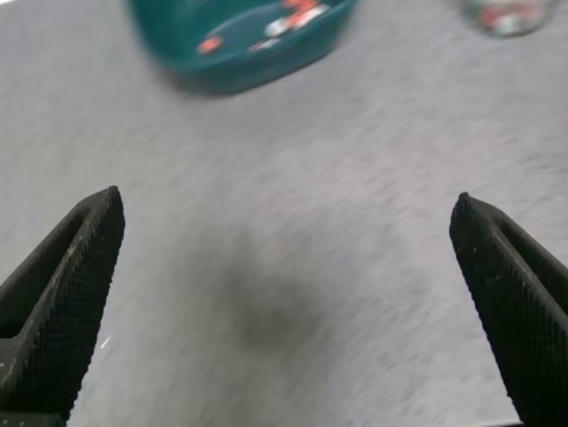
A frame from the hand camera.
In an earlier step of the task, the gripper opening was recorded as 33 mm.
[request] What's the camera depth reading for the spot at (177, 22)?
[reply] Along the camera's viewing axis, the spot at (177, 22) is 46.0 cm out.
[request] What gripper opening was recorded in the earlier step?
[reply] The recorded gripper opening was 33 mm.
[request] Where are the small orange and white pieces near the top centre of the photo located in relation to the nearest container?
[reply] Inside the container
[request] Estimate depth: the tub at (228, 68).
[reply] From where the picture was taken, the tub at (228, 68) is about 36.4 cm away.
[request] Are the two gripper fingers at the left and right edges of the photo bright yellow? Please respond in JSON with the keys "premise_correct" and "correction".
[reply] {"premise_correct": false, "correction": "The gripper fingers are black."}
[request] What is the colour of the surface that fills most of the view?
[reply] Mottled grey
